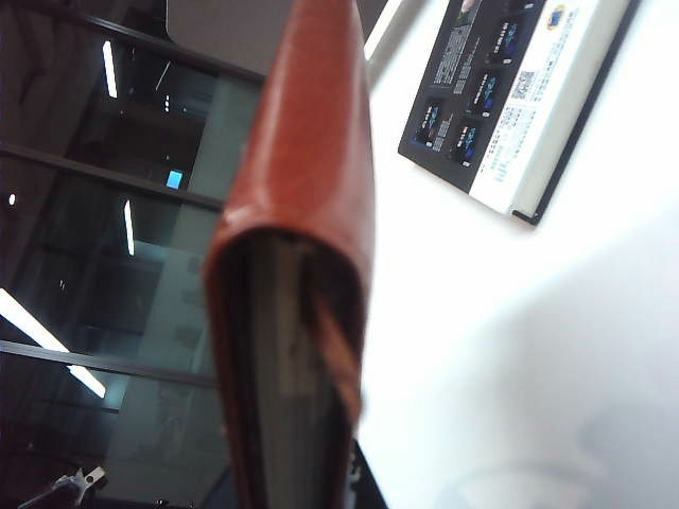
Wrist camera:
Operator: Give the depth of pixel 422,92 relative to the camera.
Robot: 48.1 cm
Operator: From where this photo was taken, how far away is pixel 168,22?
Robot: 82.6 cm
Operator: What's the camera's distance to pixel 403,36?
Robot: 68.6 cm
